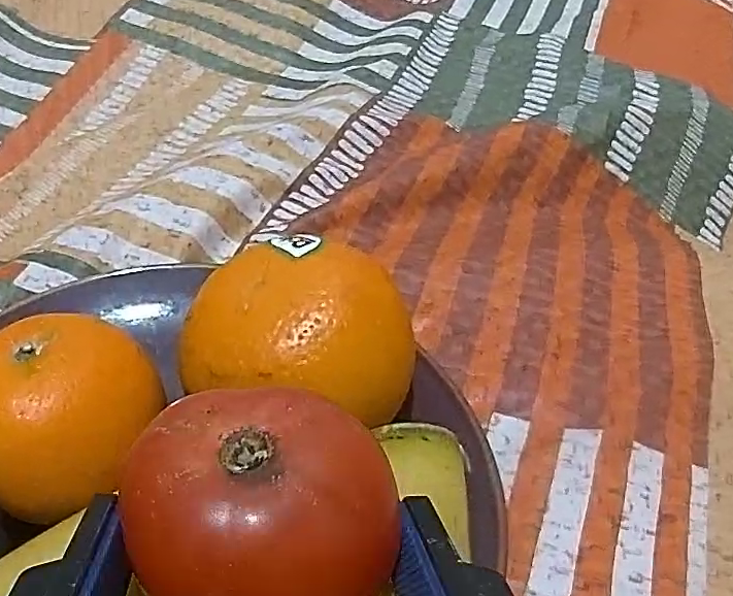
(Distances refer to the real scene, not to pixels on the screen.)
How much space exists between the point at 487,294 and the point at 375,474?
139 mm

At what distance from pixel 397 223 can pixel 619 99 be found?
0.570 feet

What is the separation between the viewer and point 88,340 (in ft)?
0.511

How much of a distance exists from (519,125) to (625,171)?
65 millimetres

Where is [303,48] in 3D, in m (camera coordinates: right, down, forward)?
(-0.035, -0.159, 0.384)

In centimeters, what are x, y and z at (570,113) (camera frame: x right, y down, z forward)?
(10.8, -9.6, 31.2)

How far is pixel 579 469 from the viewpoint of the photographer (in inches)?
7.02

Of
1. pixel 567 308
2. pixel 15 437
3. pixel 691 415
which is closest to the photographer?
pixel 15 437

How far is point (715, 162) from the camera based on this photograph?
321mm

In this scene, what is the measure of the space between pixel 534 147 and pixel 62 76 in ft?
0.890

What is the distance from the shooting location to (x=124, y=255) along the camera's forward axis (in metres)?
0.234

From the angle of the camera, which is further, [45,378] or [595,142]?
[595,142]

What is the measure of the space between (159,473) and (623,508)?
0.137m

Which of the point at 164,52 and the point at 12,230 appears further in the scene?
the point at 164,52

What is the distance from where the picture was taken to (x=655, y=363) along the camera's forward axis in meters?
0.208

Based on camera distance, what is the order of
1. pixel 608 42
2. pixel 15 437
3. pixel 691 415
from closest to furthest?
pixel 15 437 → pixel 691 415 → pixel 608 42

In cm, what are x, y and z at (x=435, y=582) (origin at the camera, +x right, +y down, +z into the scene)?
(1.2, 4.2, 8.9)

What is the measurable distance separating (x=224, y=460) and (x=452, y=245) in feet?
0.573

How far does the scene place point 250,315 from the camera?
0.526ft

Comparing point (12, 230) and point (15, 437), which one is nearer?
point (15, 437)

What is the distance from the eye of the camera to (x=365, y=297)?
164mm

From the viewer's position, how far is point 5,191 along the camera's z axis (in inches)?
10.61

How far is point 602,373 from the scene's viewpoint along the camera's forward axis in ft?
0.672
